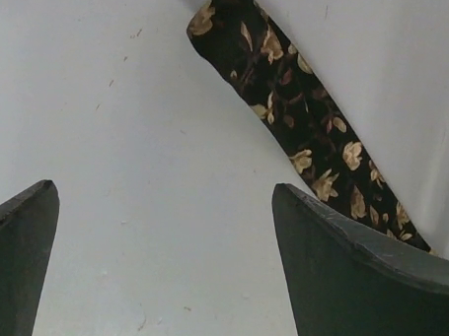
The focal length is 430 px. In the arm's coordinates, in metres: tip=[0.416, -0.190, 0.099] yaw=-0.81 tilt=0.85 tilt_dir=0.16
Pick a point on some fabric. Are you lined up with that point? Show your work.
Fabric: at (237, 37)
Going straight down, the gripper lands at: (71, 144)
Error right in the image ≈ 0.102 m
Error up in the image ≈ 0.056 m
Image right, in the arm's axes = (cos(yaw), sin(yaw)) = (cos(-0.81), sin(-0.81)) = (0.689, -0.724)
Image up, in the arm's axes = (-sin(yaw), cos(yaw)) = (0.724, 0.689)
Move = error right × image right + error up × image up = 0.102 × (0.689, -0.724) + 0.056 × (0.724, 0.689) = (0.111, -0.035) m
New position = tip + move = (0.416, -0.190) + (0.111, -0.035) = (0.527, -0.225) m
Length of the move = √(0.111² + (-0.035)²) = 0.116 m
Lined up (within 0.02 m)? 0.116 ≥ 0.02, so no
